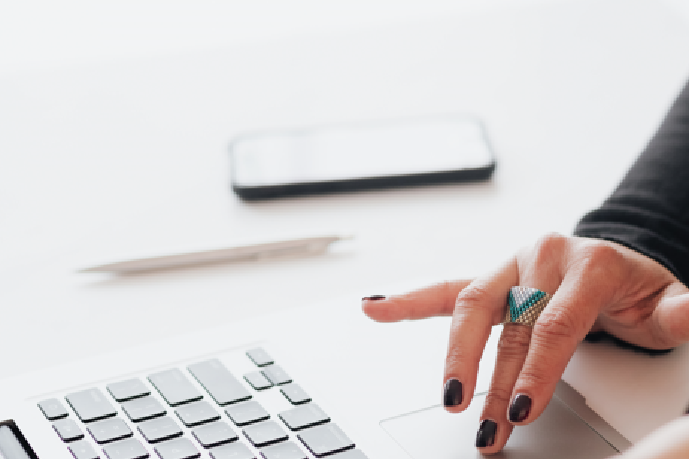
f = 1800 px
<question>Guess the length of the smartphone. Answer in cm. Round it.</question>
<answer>about 15 cm</answer>
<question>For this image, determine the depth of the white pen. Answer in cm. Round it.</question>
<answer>about 99 cm</answer>
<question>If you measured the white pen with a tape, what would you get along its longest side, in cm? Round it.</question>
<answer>about 15 cm</answer>
